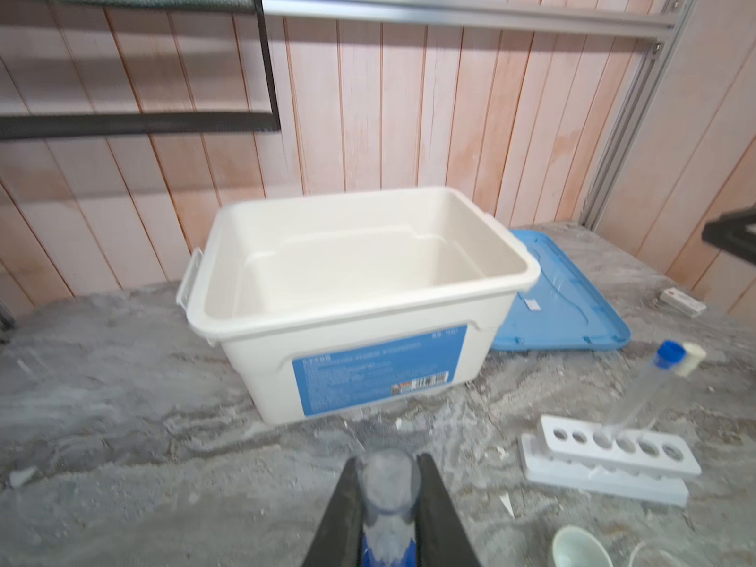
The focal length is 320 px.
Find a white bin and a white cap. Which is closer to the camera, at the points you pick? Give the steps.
White bin: pixel (392, 327), depth ~ 30.1 cm
White cap: pixel (685, 367), depth ~ 25.1 cm
Compare the depths: 25.1 < 30.1
Closer to the camera: white cap
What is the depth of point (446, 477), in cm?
33.1
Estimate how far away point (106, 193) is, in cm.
47.2
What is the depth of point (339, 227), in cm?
45.9
